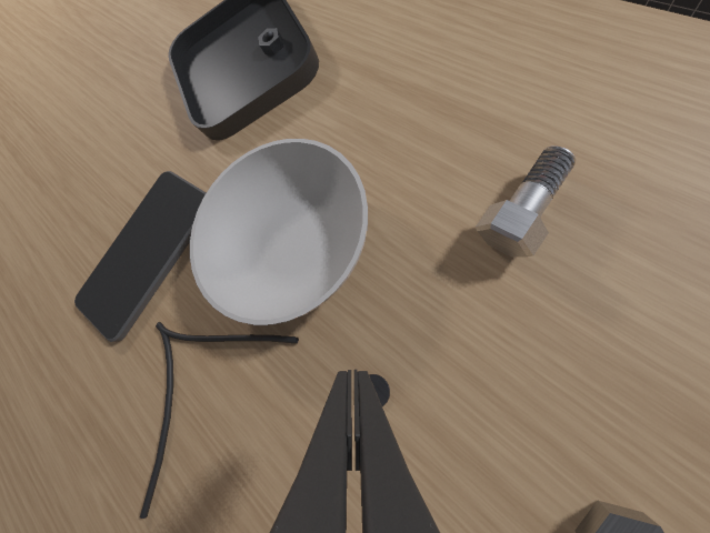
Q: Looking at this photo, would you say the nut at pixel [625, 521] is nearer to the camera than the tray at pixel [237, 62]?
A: yes
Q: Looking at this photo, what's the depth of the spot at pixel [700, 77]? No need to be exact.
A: about 0.21 metres
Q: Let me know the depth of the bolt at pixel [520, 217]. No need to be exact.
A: about 0.19 metres
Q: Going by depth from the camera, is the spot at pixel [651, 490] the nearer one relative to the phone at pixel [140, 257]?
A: yes
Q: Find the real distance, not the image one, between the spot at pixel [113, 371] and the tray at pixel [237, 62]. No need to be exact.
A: about 0.30 metres
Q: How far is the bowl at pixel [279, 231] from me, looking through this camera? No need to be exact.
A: about 0.27 metres
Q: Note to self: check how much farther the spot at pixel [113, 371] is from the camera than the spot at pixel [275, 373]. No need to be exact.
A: about 0.04 metres
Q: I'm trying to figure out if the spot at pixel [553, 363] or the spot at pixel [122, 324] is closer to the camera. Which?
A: the spot at pixel [553, 363]
